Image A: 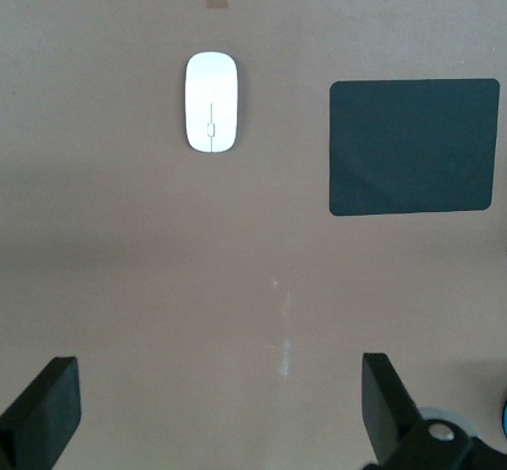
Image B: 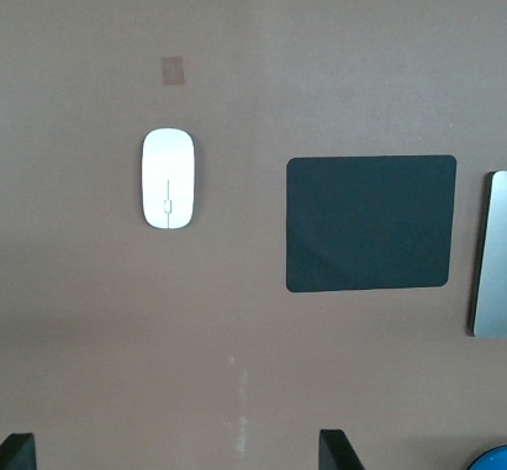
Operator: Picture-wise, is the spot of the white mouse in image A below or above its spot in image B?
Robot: above
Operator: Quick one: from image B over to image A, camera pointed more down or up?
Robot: down
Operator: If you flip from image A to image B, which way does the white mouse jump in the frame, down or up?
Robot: down
